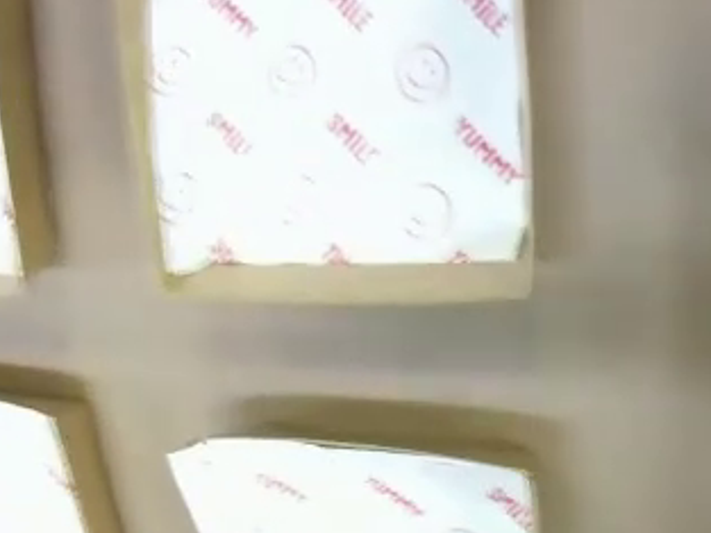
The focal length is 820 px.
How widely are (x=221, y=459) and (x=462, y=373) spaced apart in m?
0.094

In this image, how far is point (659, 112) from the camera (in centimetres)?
22.2

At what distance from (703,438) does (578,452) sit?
0.138 feet

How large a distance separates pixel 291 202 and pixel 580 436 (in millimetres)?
124

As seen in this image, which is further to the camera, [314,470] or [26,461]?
[26,461]

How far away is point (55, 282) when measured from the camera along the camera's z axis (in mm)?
340

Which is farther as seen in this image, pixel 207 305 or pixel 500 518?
pixel 207 305

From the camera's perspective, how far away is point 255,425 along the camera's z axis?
0.314m

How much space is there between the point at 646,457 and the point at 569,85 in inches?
4.78

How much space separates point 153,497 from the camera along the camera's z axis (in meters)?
0.351

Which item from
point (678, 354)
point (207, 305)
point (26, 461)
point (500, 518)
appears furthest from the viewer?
point (26, 461)

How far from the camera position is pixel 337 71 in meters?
0.261

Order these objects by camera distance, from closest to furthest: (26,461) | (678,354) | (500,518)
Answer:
(678,354)
(500,518)
(26,461)

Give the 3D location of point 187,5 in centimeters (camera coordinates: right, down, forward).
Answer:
(-6.0, -9.1, 27.7)

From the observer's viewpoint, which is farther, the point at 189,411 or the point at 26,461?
the point at 26,461

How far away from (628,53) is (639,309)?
7.7 cm

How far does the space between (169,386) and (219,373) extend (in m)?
0.028

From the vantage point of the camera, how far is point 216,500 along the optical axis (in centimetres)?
29.4

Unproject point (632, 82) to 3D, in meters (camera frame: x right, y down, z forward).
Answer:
(0.078, -0.054, 0.223)

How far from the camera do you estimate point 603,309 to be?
0.245 meters

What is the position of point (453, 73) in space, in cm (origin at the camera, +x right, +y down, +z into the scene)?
(2.8, -5.9, 24.5)

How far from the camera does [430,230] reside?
0.262 meters

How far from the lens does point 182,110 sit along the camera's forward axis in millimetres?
286
